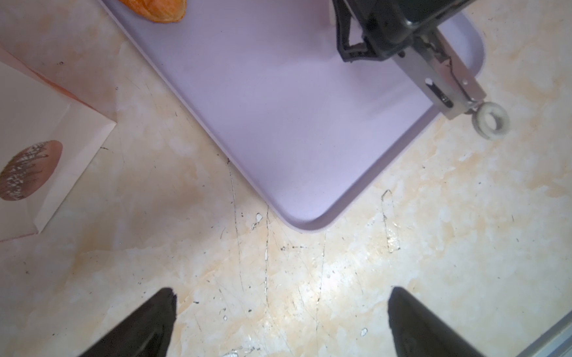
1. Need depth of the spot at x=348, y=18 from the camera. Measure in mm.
The spot at x=348, y=18 sits about 160mm away.
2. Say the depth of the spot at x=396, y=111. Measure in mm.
The camera is 223mm from the spot at x=396, y=111.
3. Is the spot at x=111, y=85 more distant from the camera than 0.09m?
Yes
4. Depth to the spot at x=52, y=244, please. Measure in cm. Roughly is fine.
19cm, roughly.
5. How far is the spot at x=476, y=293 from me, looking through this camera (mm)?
Roughly 227mm from the viewpoint.
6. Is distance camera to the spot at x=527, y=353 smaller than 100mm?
No
